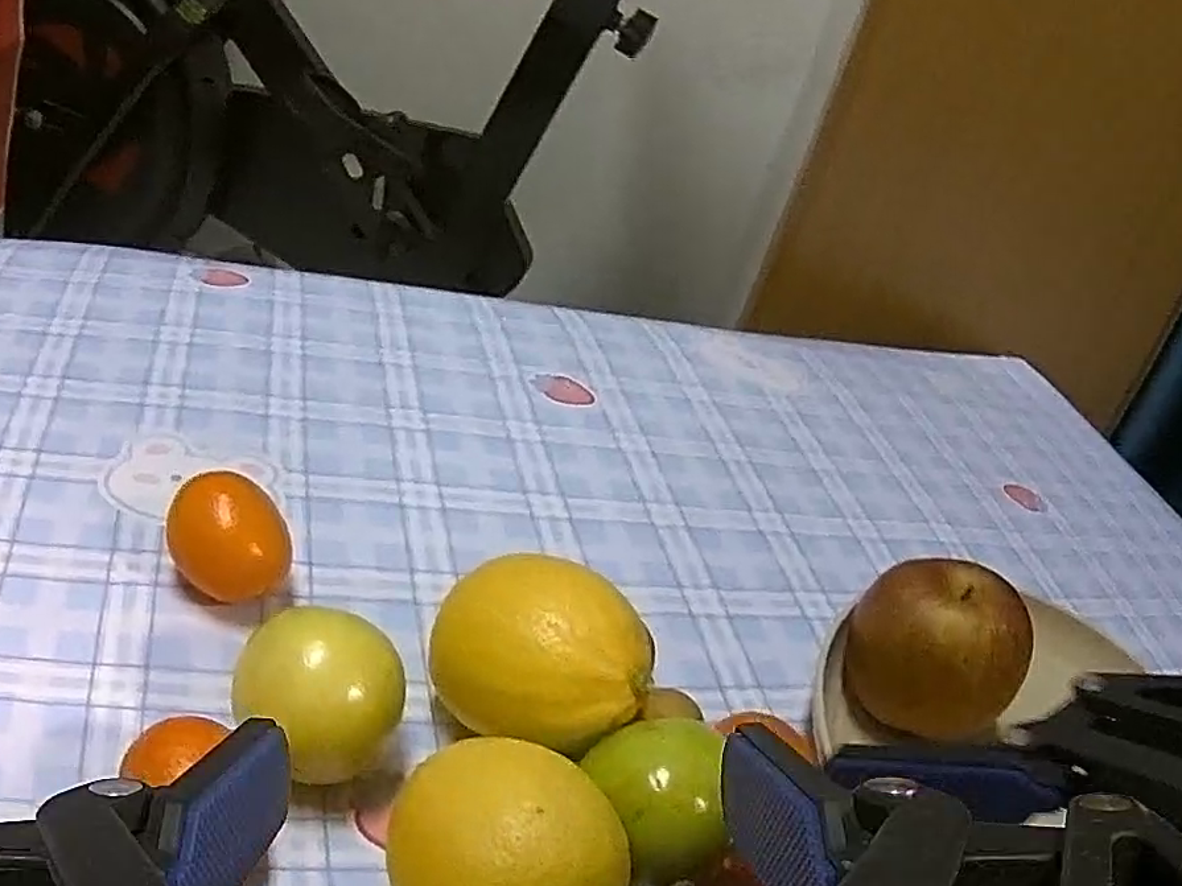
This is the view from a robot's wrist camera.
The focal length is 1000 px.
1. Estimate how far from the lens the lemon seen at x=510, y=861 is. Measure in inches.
Approximately 7.8 in
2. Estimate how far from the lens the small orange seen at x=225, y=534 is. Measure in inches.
Approximately 11.3 in
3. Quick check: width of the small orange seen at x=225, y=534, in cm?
Approximately 3.6 cm
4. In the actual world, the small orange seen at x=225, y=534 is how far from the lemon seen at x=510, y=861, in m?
Approximately 0.138 m
